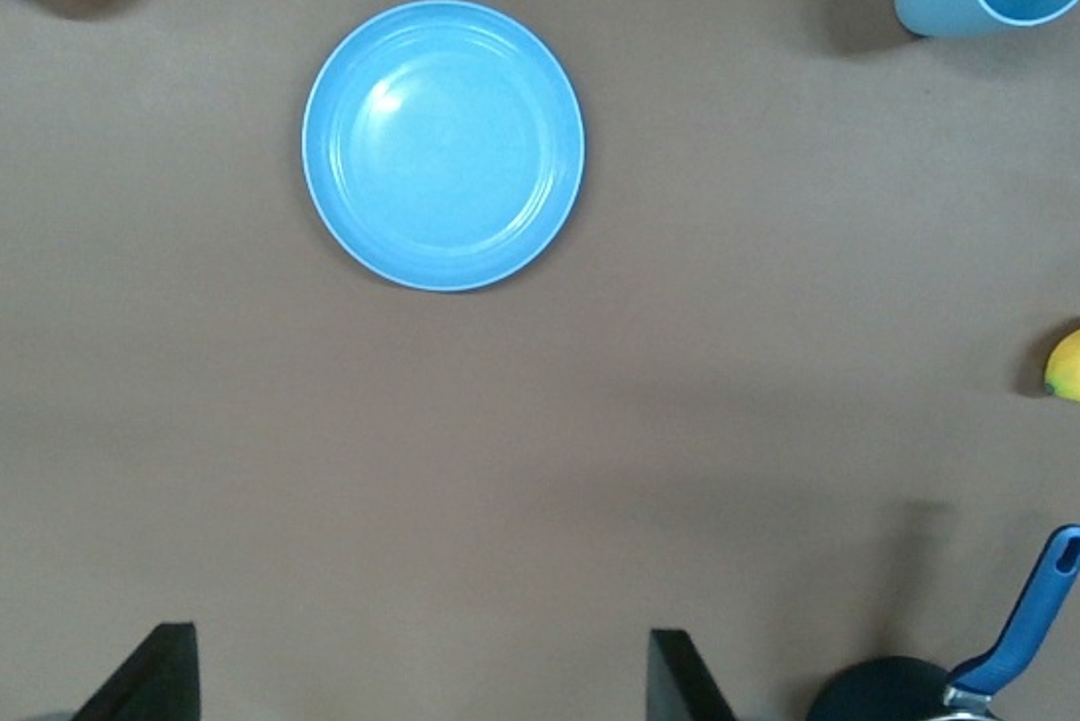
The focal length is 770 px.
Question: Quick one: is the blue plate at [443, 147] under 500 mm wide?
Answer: yes

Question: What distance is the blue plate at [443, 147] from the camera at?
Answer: 0.553 m

